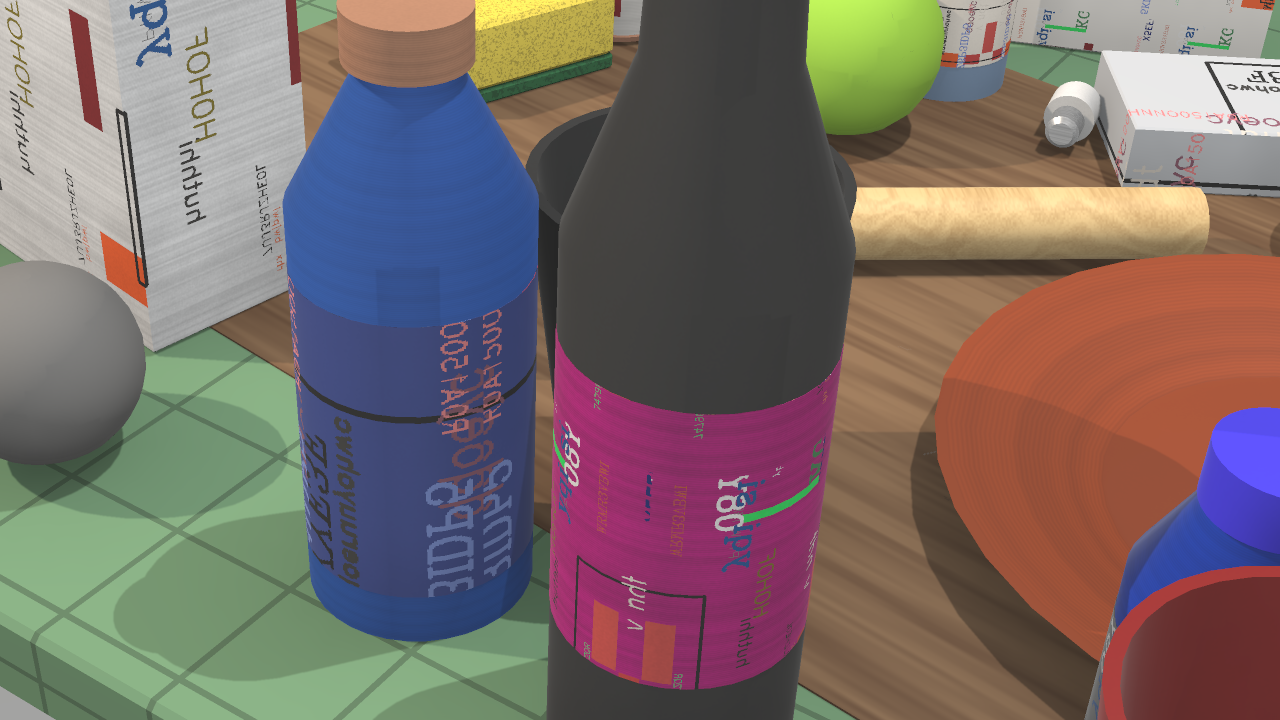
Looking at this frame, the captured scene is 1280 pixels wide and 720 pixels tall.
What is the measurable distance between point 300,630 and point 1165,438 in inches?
10.21

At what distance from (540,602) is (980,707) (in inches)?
4.56

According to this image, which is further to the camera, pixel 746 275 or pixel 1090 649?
pixel 1090 649

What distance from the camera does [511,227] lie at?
1.349ft

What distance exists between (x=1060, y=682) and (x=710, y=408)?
159 millimetres

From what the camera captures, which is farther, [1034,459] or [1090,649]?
[1034,459]

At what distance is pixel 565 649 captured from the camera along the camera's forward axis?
412 mm

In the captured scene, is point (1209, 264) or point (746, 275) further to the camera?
point (1209, 264)

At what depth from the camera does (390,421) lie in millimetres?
424

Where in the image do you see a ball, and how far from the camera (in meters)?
(64, 362), 0.483 meters

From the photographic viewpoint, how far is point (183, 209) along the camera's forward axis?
21.46 inches

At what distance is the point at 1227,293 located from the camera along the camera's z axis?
23.32 inches

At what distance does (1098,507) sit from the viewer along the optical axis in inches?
20.18

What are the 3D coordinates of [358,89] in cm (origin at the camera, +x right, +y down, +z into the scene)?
(-6.2, -5.9, 39.9)

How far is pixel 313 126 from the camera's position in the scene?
68.7cm

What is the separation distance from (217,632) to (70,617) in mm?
38

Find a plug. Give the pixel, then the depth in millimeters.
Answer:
(1071,113), 690 millimeters

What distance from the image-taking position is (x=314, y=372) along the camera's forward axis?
16.83 inches

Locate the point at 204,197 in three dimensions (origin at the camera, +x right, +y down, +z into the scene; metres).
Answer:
(-0.131, -0.049, 0.549)
